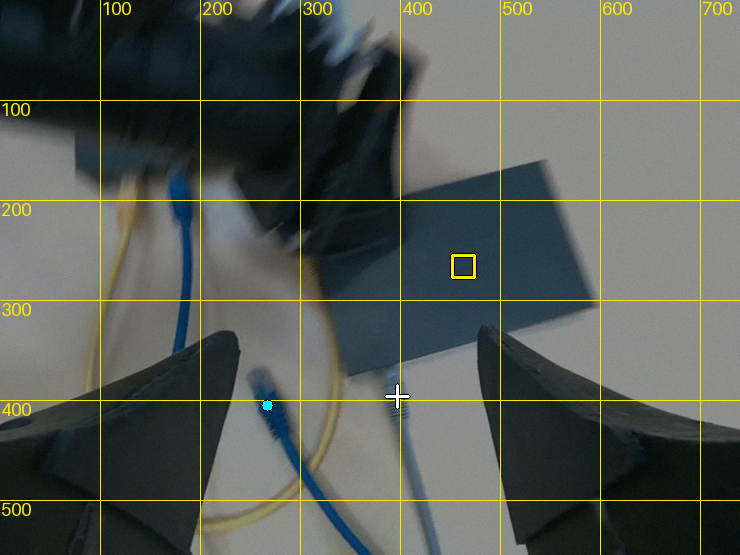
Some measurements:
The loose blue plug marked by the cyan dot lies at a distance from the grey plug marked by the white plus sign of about 3.0 inches.
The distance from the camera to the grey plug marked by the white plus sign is 10.6 inches.
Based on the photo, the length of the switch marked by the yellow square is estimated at 6.0 inches.
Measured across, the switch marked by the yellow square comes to 3.8 inches.
